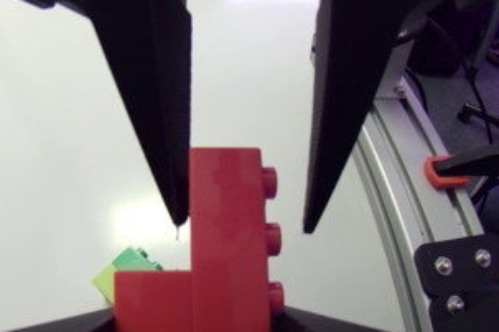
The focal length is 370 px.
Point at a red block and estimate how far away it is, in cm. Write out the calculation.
Position in the image: (229, 258)
Edges: (191, 271), (265, 271)
Apparent size = 265 − 191 = 74 px
True size ≈ 1.7 cm
Depth = focal length × true size ÷ apparent size = 370 × 1.7 ÷ 74 = 8.5 cm
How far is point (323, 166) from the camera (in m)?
0.096
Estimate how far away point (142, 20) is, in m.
0.088
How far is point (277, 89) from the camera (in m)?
0.383
